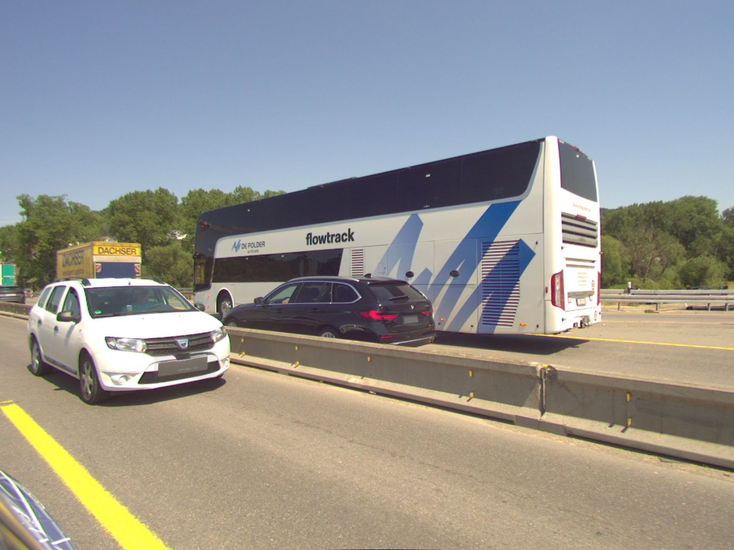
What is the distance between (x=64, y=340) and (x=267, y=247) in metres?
7.70

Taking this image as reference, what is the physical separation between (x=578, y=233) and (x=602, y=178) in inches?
78.2

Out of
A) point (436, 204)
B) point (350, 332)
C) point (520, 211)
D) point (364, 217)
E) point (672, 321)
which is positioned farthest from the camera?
point (672, 321)

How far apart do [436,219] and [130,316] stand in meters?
5.95

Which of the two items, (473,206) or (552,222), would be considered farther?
(473,206)

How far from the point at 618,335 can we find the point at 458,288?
14.7 ft

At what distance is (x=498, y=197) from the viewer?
8.69 m

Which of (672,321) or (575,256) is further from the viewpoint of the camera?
(672,321)

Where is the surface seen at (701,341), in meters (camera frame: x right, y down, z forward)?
(7.10, 1.37, 9.40)

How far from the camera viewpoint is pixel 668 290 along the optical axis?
18838 millimetres

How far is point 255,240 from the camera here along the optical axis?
14.5 metres

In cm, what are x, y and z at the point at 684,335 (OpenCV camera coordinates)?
(745, 139, 1041)

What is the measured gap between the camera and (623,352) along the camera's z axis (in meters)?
8.32

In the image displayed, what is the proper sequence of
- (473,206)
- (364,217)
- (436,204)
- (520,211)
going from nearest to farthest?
(520,211)
(473,206)
(436,204)
(364,217)

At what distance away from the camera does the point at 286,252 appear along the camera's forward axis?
1335cm

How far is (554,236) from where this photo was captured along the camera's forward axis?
794cm

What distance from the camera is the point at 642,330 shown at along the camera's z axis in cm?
1168

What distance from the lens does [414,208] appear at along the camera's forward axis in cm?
1008

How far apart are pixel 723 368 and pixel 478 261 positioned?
425 cm

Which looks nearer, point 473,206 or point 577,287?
point 577,287

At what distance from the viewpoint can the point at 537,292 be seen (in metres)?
8.16

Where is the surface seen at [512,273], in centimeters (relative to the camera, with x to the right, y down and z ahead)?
(276, -2, 851)

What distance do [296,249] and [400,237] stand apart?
12.6 ft
